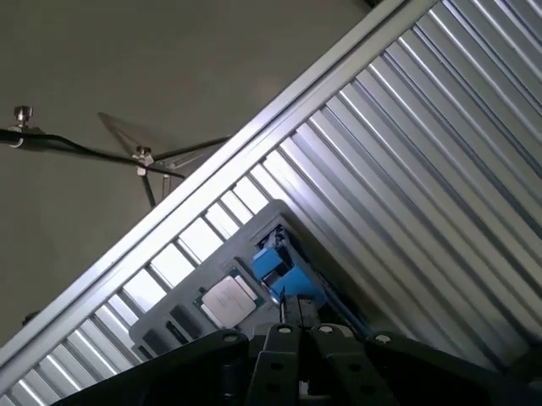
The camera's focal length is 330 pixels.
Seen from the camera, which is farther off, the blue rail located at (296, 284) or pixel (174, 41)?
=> Pixel (174, 41)
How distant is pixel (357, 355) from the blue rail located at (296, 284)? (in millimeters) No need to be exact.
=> Around 91 mm
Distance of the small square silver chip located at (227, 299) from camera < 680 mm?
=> Yes
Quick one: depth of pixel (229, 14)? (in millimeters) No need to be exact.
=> Around 1009 mm
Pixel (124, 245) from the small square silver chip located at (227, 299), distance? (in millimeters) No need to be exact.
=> Around 121 mm
